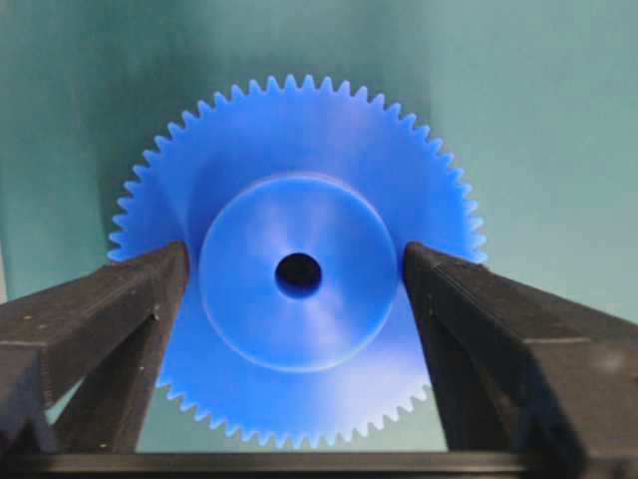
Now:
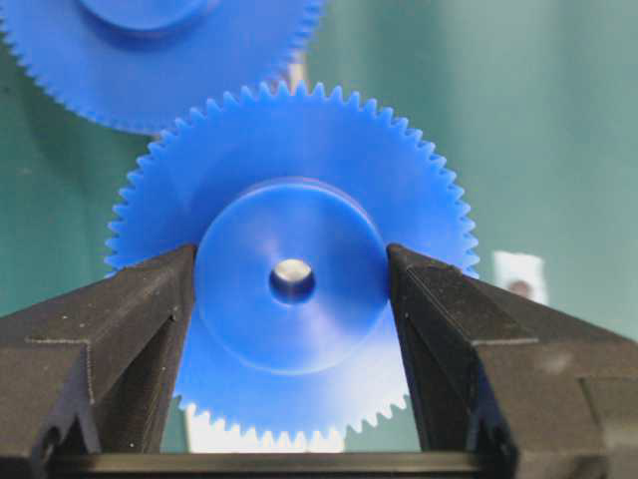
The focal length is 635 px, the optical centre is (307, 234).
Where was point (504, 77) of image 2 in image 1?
out of view
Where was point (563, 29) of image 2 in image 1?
out of view
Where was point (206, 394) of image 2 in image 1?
moved
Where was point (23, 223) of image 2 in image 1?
out of view
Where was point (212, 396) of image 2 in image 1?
moved
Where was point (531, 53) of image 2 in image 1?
out of view
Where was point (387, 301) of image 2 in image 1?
moved
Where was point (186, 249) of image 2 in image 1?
moved
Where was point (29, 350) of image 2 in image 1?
on the gripper
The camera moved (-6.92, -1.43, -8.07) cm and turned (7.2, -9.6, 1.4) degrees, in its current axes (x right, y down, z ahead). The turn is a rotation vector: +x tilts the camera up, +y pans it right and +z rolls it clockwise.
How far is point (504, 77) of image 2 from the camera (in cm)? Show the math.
Match in image 1: out of view, so can't triangulate
Depth by eye ≈ 26.3 cm
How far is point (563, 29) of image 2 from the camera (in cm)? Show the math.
Match in image 1: out of view, so can't triangulate
Depth by eye ≈ 26.2 cm
